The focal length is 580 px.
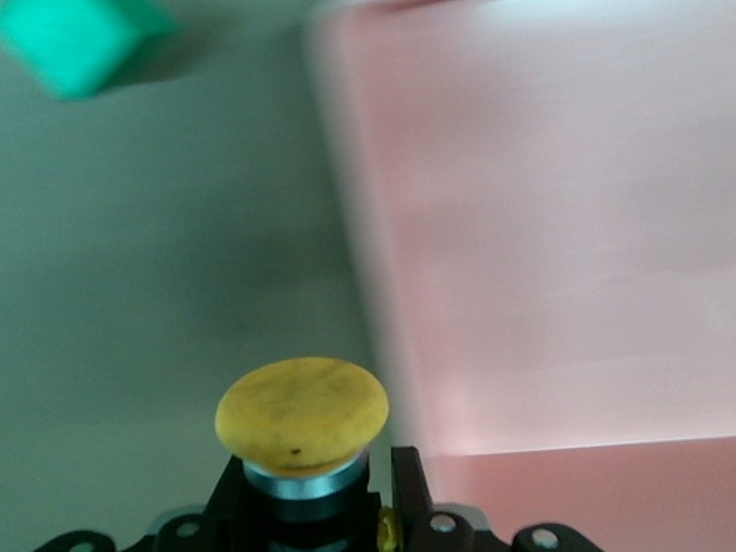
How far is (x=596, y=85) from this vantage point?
288 millimetres

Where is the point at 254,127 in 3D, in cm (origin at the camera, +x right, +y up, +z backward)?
(-6.3, 8.3, -32.1)

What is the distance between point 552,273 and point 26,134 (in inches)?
12.76

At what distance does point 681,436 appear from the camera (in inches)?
15.13

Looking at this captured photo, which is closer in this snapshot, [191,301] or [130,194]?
[130,194]

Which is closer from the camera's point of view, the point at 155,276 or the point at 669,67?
the point at 669,67

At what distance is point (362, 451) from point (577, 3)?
0.794 feet

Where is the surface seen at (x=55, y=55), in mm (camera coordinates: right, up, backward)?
(-148, 104, -268)

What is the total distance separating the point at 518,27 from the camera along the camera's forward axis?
0.914 feet

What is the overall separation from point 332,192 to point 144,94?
118 mm

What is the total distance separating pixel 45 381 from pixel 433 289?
0.301 meters

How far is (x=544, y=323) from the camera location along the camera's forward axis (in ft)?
1.171

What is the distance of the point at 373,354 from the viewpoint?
0.384 metres

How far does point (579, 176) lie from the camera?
12.28 inches

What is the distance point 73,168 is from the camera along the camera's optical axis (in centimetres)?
34.5

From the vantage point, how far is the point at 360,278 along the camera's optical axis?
358mm

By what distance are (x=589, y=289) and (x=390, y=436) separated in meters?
0.174

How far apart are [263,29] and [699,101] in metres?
0.225

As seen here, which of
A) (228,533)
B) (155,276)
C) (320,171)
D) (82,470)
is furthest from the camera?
(82,470)

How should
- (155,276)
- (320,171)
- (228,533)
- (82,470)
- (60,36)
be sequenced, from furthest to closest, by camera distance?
(82,470) > (155,276) > (320,171) > (60,36) > (228,533)

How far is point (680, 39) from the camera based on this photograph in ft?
0.898

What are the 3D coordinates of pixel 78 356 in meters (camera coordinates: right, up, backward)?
(-0.210, -0.058, -0.414)

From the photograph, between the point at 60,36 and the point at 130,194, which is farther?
the point at 130,194
